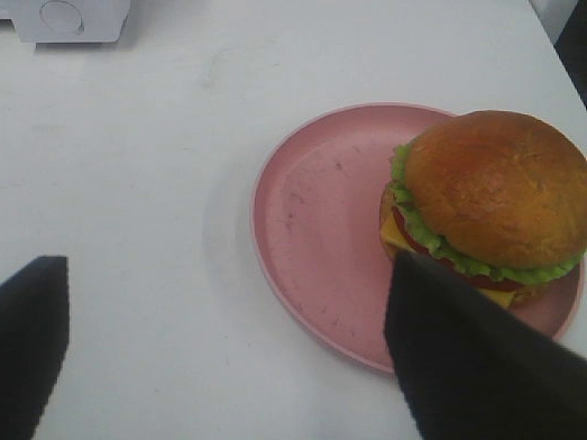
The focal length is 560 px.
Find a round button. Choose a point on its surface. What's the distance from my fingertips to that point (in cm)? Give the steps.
Where the fingertips would meet: at (228, 294), depth ≈ 12.0 cm
Round button: at (60, 14), depth ≈ 50.1 cm
Ahead = object depth - fingertip depth = 50.1 - 12.0 = 38.1 cm
Right of the fingertips ≈ -14.9 cm
Down from the fingertips ≈ -15.1 cm
Distance = √(ahead² + right² + down²) = √(38.1² + (-14.9)² + (-15.1)²) = 43.6 cm
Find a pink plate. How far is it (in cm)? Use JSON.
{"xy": [323, 259], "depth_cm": 38.3}
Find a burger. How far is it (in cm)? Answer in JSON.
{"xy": [486, 192], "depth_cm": 30.1}
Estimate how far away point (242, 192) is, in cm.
42.9
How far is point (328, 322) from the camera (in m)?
0.355
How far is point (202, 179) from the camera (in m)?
0.438
